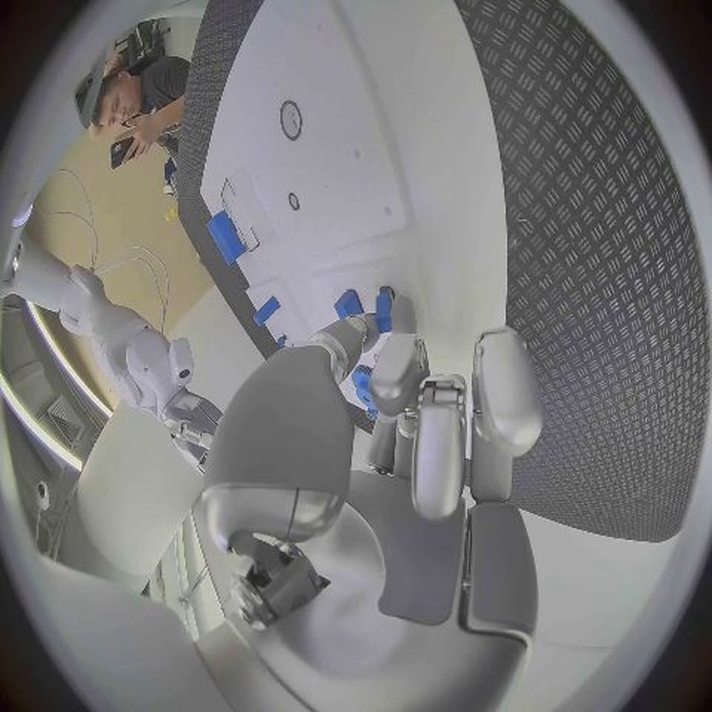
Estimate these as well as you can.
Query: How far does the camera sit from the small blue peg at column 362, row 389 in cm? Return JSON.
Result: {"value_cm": 24}
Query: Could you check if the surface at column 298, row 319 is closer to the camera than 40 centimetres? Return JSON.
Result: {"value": true}
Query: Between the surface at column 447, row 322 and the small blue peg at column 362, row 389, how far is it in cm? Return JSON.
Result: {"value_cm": 13}
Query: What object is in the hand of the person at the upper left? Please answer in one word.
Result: Phone
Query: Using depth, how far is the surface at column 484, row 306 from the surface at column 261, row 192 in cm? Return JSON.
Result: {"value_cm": 20}
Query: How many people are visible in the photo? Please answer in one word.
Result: One
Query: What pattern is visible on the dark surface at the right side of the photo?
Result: Groups of short, light diagonal lines
